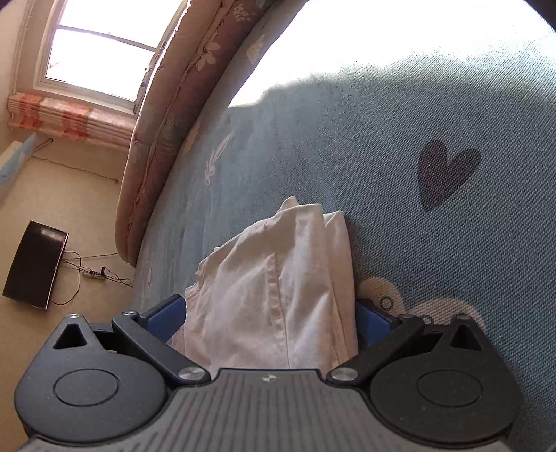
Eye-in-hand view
The surface at <70, 151> has a depth from the camera of 7.0 ft.
From the lens, the surface at <424, 158> is about 0.4 ft away.
Straight-line distance, the surface at <70, 151> to the surface at <101, 118>: 1.9 ft.
The estimated depth of the surface at <101, 118> from the camera is 6.5 ft.
A string stretched from the surface at <333, 289> to the surface at <450, 151> would measure 0.3 ft.
